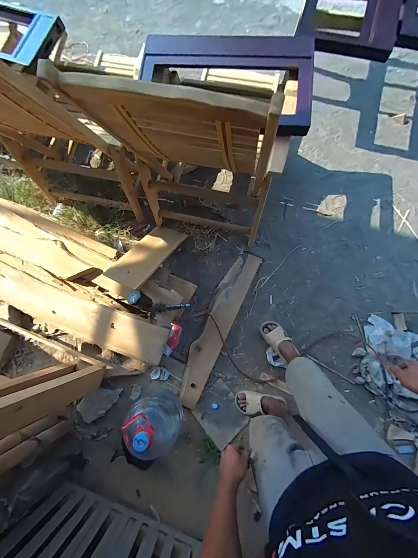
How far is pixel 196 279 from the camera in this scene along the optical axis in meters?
1.393

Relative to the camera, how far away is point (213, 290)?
4.487 feet

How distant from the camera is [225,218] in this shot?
1.455 meters

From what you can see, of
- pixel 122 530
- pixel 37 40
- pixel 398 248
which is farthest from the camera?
pixel 398 248

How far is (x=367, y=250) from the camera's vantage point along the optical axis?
133.2 cm

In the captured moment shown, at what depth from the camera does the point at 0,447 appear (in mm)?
881

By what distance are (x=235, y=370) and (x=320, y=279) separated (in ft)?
2.275

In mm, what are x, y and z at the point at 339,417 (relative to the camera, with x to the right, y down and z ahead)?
(340, 361, 625)

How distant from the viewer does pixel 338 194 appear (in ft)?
4.707

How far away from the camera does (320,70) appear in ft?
5.334

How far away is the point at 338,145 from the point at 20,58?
5.625ft

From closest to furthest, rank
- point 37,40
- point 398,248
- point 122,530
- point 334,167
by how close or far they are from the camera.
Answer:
point 122,530, point 37,40, point 398,248, point 334,167

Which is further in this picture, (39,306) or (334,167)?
(334,167)

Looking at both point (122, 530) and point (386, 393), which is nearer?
point (122, 530)

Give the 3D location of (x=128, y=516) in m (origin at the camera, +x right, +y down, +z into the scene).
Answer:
(-0.328, 0.968, 0.976)

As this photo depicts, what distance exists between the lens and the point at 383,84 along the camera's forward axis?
1.536 meters

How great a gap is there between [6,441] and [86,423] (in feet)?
1.045

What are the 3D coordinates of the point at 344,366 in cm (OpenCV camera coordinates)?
(70.4, 45.5, 124.5)

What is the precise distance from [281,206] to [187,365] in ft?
3.482

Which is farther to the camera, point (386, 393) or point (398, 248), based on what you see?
point (398, 248)

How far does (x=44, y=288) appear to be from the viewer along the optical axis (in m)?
1.282

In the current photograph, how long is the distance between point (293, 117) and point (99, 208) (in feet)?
3.669

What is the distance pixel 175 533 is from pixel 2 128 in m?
1.824
